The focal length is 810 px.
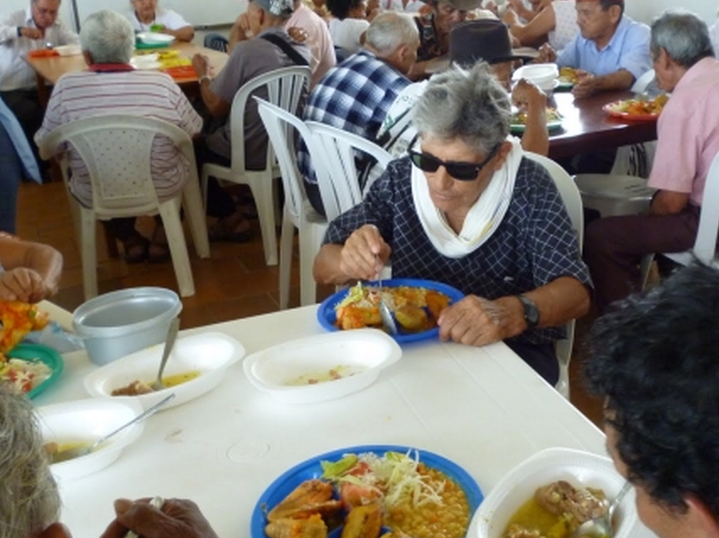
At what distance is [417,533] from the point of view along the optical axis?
3.71 feet

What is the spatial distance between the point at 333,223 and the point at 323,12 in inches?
221

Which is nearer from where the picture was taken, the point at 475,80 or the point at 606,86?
the point at 475,80

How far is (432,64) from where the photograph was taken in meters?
4.70

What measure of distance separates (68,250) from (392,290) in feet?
11.1

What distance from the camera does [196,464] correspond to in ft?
4.38

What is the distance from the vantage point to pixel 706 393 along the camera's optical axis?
2.55 ft

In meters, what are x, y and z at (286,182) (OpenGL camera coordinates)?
(-0.31, 0.37, -3.51)

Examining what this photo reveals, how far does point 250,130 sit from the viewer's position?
13.6ft

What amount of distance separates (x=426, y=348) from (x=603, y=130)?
191cm

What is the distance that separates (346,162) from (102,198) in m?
1.42

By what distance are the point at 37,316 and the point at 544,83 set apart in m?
2.81

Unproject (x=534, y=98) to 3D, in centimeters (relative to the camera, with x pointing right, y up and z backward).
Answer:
(67, 65, -304)

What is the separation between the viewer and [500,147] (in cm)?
199

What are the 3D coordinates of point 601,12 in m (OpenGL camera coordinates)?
(1.33, 1.40, -4.33)

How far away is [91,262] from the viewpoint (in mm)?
3923

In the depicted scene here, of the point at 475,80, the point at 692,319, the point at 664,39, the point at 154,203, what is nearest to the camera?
the point at 692,319

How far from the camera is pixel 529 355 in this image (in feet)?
6.61

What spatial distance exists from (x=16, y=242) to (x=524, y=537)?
150 centimetres

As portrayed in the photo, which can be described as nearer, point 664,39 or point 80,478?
point 80,478

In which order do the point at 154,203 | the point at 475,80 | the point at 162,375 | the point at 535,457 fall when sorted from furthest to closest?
the point at 154,203 > the point at 475,80 > the point at 162,375 > the point at 535,457

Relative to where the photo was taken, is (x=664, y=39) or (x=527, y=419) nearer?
(x=527, y=419)

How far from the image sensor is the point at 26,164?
10.9 feet
